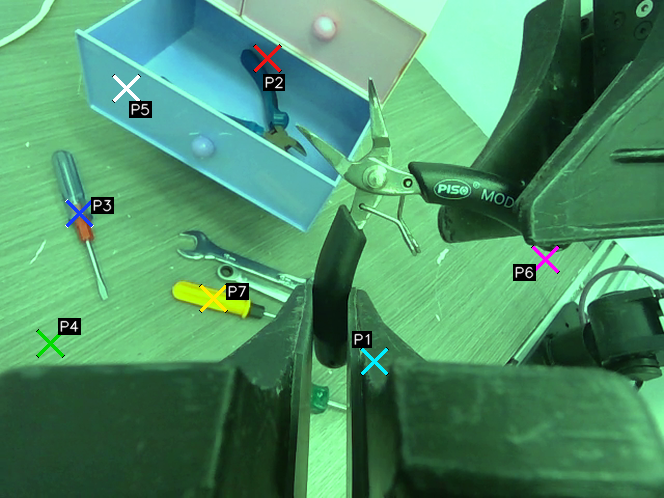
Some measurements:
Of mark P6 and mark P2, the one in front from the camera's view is mark P2.
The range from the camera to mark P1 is 3.2 in.
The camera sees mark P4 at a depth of 13.1 in.
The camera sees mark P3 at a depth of 14.8 in.
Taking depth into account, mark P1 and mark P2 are 17.0 in apart.
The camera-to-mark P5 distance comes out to 12.7 in.
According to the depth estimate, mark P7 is 15.2 in from the camera.
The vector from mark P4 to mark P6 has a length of 25.0 in.
